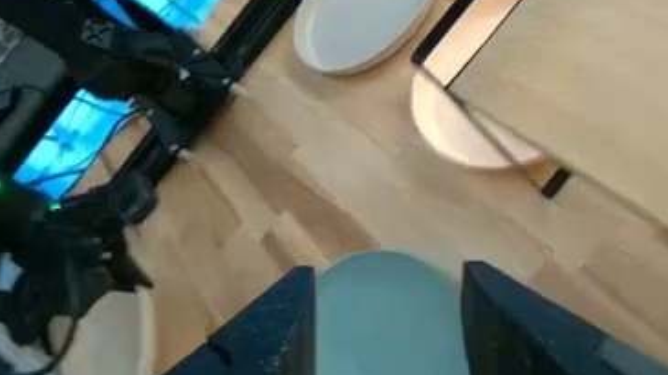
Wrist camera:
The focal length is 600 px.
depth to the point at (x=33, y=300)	0.534m
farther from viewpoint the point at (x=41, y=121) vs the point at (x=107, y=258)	the point at (x=41, y=121)
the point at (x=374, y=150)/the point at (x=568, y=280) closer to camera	the point at (x=568, y=280)
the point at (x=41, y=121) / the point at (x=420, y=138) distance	0.753m
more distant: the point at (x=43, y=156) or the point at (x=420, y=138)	the point at (x=43, y=156)
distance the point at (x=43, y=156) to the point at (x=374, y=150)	0.736m
